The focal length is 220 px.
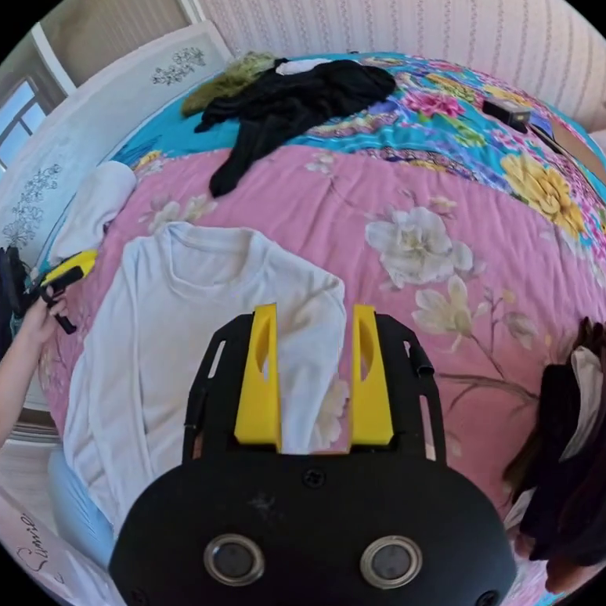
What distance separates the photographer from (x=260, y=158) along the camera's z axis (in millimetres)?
369

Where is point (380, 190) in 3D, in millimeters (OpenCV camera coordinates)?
(113, -166, 287)

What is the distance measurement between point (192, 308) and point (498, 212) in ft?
1.55

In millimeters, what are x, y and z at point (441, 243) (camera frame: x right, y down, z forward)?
(169, -74, 232)

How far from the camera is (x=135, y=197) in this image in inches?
18.26

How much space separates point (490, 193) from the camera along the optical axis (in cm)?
24.6

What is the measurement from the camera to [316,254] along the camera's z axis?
26.4 centimetres

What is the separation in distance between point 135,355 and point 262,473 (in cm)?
36.8

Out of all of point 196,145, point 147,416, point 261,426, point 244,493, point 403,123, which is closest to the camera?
point 244,493

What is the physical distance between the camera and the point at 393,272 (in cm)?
23.5

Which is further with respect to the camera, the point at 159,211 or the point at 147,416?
the point at 159,211

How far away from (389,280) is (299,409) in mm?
169

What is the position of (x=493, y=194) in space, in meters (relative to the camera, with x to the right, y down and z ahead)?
(0.302, -0.176, 0.244)

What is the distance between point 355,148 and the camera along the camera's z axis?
1.138 ft

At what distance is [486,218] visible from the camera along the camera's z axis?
229 mm

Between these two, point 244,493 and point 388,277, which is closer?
point 244,493

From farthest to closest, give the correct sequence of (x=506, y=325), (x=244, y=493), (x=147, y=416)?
(x=147, y=416) > (x=506, y=325) > (x=244, y=493)

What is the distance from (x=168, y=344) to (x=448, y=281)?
1.244 feet

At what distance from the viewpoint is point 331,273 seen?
252 mm

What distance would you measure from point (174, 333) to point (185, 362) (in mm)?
49

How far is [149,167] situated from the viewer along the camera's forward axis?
533 millimetres

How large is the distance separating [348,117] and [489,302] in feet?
1.56
